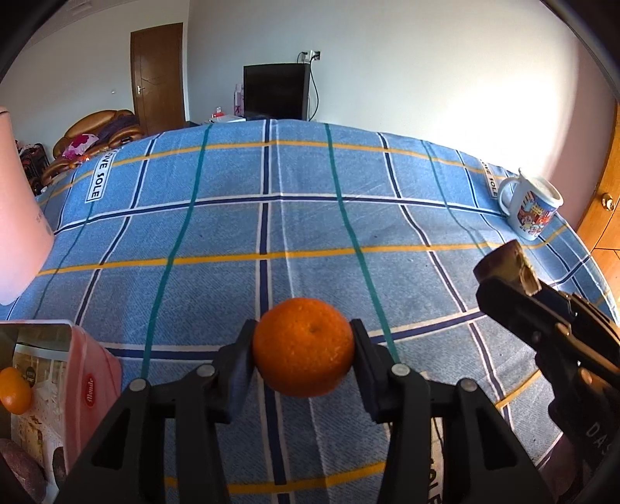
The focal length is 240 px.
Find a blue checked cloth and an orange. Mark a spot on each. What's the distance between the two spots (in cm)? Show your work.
Blue checked cloth: at (212, 225), depth ≈ 20.8 cm
Orange: at (302, 343), depth ≈ 9.0 cm
Offset in the image plane ≈ 10.9 cm
Depth offset = 20.8 - 9.0 = 11.8 cm
Distance = sqrt(offset in the image plane^2 + depth offset^2) = sqrt(10.9^2 + 11.8^2) = 16.1 cm
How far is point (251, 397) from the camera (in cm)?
11.1
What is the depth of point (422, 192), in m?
0.272
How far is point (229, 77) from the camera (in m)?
1.910
